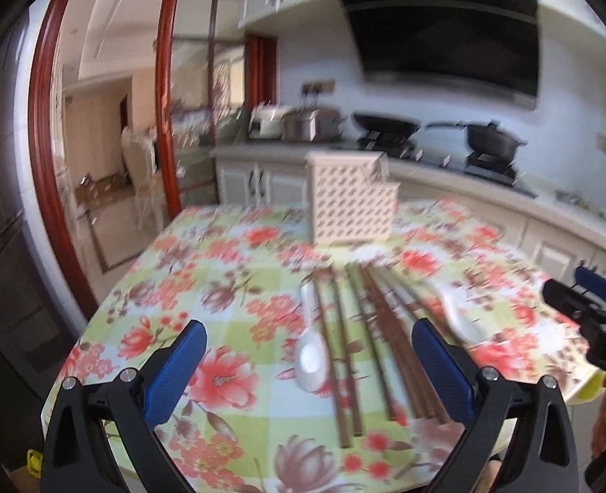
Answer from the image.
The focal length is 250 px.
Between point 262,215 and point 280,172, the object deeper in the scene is point 280,172.
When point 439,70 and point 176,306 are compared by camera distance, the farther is point 439,70.
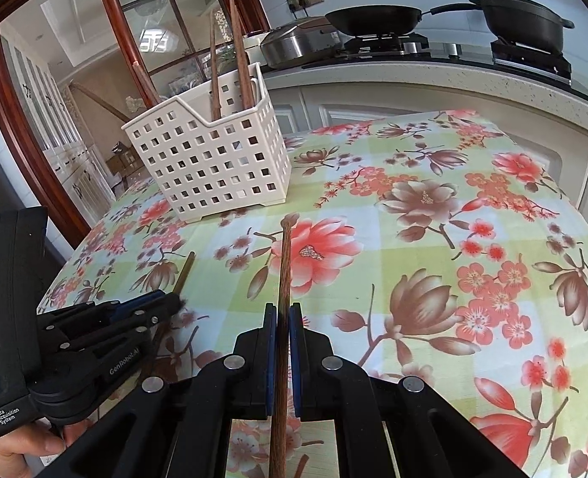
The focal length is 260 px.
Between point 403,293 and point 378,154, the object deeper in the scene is point 378,154.
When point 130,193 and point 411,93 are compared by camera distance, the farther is point 130,193.
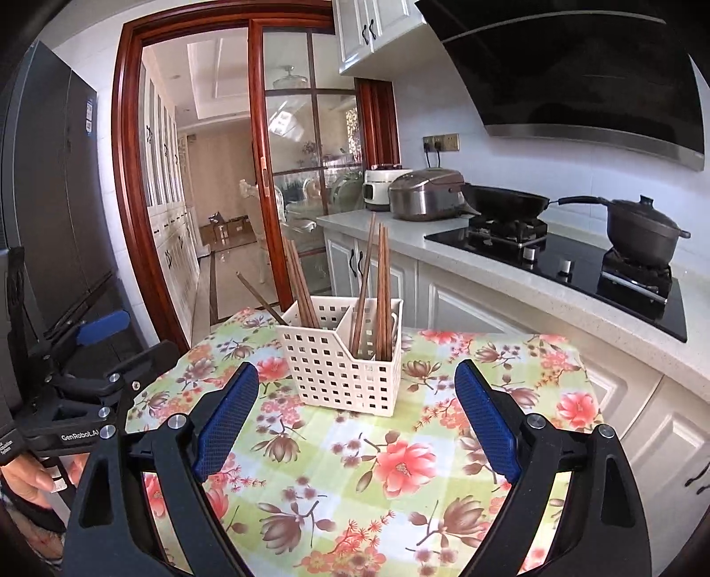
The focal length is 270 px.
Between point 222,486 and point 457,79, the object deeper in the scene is point 457,79.
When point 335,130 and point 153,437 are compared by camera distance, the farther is point 335,130.
